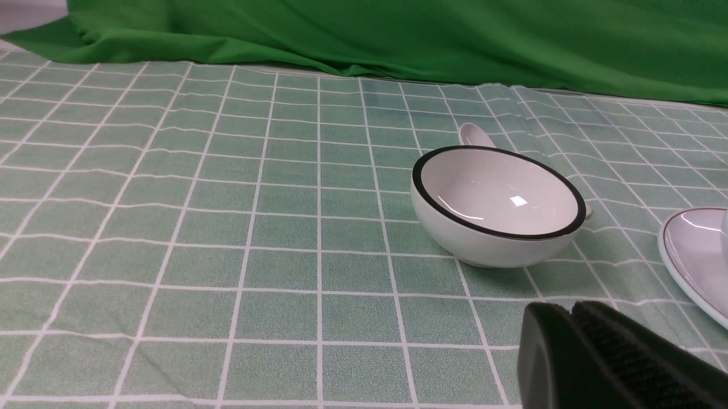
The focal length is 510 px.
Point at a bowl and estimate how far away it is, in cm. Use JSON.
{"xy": [499, 208], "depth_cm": 37.1}
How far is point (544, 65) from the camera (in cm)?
63.4
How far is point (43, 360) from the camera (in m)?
0.251
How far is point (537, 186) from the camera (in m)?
0.368
